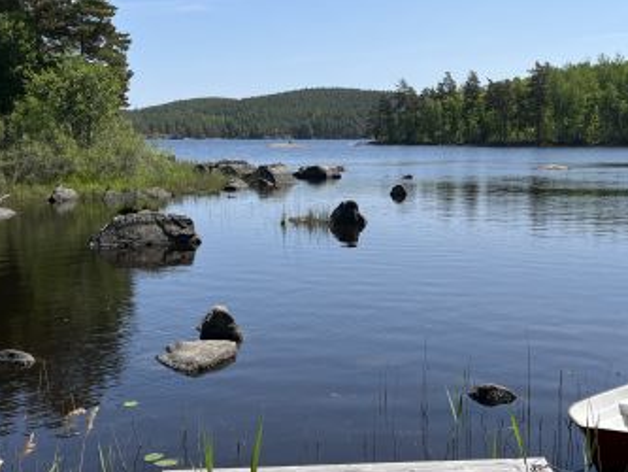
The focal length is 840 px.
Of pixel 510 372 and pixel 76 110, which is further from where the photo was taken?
pixel 76 110

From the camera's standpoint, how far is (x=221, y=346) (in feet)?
65.6

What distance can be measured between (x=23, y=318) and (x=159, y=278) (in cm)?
714

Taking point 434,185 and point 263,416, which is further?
point 434,185

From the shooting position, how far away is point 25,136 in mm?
66126

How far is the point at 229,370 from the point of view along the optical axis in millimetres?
18871

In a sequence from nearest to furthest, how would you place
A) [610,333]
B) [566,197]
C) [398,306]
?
[610,333] → [398,306] → [566,197]

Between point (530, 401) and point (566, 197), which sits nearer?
point (530, 401)

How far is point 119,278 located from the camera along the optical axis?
30.1m

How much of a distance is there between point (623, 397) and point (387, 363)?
21.6ft

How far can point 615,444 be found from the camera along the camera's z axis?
11326 mm

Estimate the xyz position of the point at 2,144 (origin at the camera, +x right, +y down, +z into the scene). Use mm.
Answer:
(-24079, -7099, 67066)

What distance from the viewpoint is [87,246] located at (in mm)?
37116

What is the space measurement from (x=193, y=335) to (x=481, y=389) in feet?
28.7

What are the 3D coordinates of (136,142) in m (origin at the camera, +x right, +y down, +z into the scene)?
(-13.85, -7.33, 67.18)

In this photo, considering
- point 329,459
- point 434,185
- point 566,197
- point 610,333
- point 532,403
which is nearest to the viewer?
point 329,459

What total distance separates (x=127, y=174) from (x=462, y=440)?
181ft

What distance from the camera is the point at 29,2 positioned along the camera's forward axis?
246 ft

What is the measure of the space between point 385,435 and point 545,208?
4168 cm

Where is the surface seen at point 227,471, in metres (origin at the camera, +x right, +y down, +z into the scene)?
(-1.10, 3.01, 10.87)

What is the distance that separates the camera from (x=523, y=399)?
634 inches

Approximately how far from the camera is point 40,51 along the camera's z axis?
244 ft

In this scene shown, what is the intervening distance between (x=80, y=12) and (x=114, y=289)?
56621 millimetres
